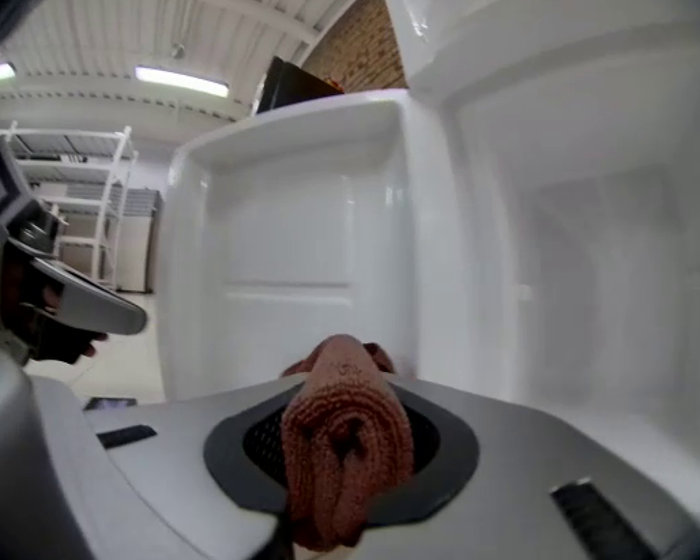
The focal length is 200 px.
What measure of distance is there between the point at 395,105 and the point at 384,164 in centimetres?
5.1

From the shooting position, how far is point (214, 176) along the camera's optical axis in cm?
20.6

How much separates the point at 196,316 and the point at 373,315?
20.0cm

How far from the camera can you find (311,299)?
0.179 metres

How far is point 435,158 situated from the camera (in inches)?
4.94

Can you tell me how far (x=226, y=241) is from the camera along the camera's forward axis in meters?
0.200

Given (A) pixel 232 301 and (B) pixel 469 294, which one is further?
(A) pixel 232 301

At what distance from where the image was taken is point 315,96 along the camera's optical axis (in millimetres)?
596

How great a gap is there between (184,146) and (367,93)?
0.733 ft

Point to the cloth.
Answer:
(342,451)

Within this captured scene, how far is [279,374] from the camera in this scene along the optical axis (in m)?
0.185

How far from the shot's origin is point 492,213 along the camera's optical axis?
4.68 inches

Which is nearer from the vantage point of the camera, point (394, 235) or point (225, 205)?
point (394, 235)

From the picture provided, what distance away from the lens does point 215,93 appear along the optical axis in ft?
6.155

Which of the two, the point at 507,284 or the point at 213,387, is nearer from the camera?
the point at 507,284

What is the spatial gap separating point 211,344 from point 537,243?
0.340m

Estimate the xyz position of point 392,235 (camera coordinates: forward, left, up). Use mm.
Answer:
(157, -34, 35)

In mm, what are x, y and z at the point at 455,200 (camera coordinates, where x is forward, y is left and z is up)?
(123, -71, 52)

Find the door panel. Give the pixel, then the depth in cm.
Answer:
[285, 254], 18.5 cm
